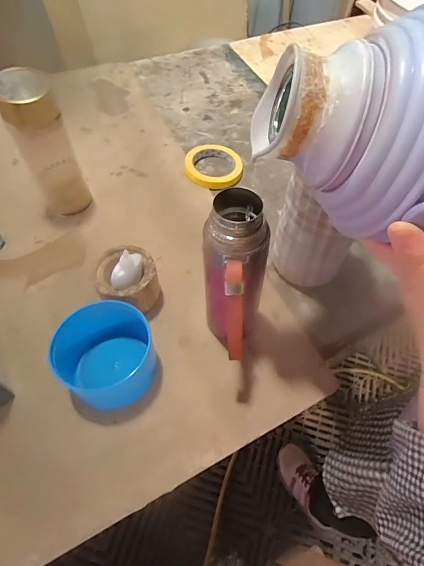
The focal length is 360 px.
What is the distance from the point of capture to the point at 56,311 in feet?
1.653

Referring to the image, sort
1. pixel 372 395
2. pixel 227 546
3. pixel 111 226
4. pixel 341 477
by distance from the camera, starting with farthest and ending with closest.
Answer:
1. pixel 372 395
2. pixel 227 546
3. pixel 111 226
4. pixel 341 477

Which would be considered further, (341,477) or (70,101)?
(70,101)

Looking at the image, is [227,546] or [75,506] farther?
[227,546]

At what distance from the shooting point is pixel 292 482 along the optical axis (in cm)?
100.1

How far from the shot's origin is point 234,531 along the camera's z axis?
984 millimetres

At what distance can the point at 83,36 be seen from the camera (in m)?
1.589

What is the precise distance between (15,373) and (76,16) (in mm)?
1671

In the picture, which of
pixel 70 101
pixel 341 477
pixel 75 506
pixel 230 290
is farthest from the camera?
pixel 70 101

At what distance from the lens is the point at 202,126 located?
72.3 cm

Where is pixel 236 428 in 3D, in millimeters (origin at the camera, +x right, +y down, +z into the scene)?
(30, 169, 419)

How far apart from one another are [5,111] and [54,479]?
41.9 cm

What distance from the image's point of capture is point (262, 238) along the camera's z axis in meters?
0.327

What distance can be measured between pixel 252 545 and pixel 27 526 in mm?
814

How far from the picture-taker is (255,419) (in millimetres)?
422

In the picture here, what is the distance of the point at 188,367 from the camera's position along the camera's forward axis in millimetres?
457

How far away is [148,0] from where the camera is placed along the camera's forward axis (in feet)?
5.291

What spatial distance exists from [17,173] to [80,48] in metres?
1.309

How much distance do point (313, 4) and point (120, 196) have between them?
191.4 cm

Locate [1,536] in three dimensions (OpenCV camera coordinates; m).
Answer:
(-0.201, 0.243, 0.365)

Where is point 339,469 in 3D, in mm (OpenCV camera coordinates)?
(183, 263, 497)

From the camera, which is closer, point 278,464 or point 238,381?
point 238,381

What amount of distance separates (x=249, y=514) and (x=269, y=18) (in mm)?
2235
